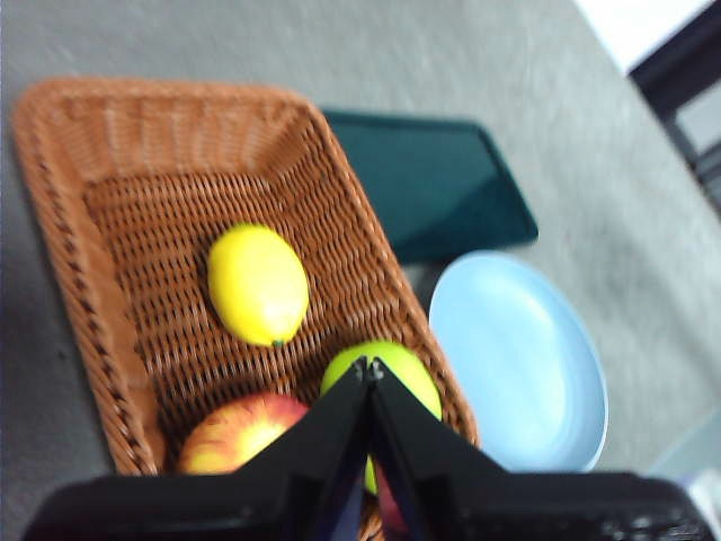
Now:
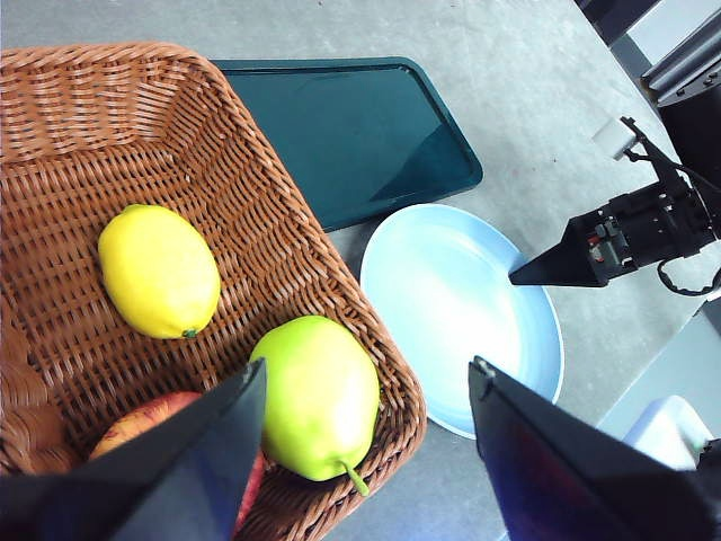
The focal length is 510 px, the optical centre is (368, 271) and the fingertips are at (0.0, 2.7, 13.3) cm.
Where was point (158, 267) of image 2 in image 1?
[261, 280]
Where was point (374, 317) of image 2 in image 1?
[438, 352]
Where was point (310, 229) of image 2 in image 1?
[387, 264]
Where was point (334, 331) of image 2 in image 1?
[405, 358]
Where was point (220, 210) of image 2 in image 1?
[306, 237]
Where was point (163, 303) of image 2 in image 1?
[261, 313]
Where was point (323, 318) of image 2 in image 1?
[394, 346]
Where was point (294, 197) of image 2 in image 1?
[376, 235]
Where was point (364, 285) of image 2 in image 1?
[431, 321]
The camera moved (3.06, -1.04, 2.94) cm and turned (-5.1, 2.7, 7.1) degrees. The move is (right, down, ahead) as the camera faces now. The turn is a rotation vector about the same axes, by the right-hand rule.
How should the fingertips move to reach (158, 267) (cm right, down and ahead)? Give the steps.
In image 1: (261, 280)
Lens distortion: small
With the camera's turn undone = (261, 280) rotated by (5.1, -2.7, -7.1) degrees = (235, 249)
Disparity in x = 235 - 158 = 77 px
Pixels from centre = 235 - 368 = -133 px
Depth = (focal length · move right - pixels from centre · move ahead) / disparity = (510 · 3.06 - (-133) · 2.94) / 77 = (1560.6 - (-391.02)) / 77 = 1951.62 / 77 = 25.3 cm
Right of the camera = (x - centre x) · depth / focal length = (158 - 368) · 25.3 / 510 = -10.4 cm
Down from the camera = (y - centre y) · depth / focal length = (267 - 271) · 25.3 / 510 = -0.2 cm
Offset = (right, down, depth) - fingertips = (-10.4, -0.2, 25.3) - (0.0, 2.7, 13.3) = (-10.4, -2.9, 12.0) cm
Between the fingers? no
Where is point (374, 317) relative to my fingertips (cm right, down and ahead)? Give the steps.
In image 1: (438, 352)
Lens distortion: small
With the camera's turn undone = (438, 352) rotated by (5.1, -2.7, -7.1) degrees = (420, 298)
Disparity in x = 420 - 374 = 46 px
Pixels from centre = 420 - 368 = 52 px
Depth = (focal length · move right - pixels from centre · move ahead) / disparity = (510 · 3.06 - 52 · 2.94) / 46 = (1560.6 - 152.88) / 46 = 1407.72 / 46 = 30.6 cm
Right of the camera = (x - centre x) · depth / focal length = (374 - 368) · 30.6 / 510 = 0.4 cm
Down from the camera = (y - centre y) · depth / focal length = (317 - 271) · 30.6 / 510 = 2.8 cm
Offset = (right, down, depth) - fingertips = (0.4, 2.8, 30.6) - (0.0, 2.7, 13.3) = (0.4, 0.1, 17.3) cm
Between the fingers? no
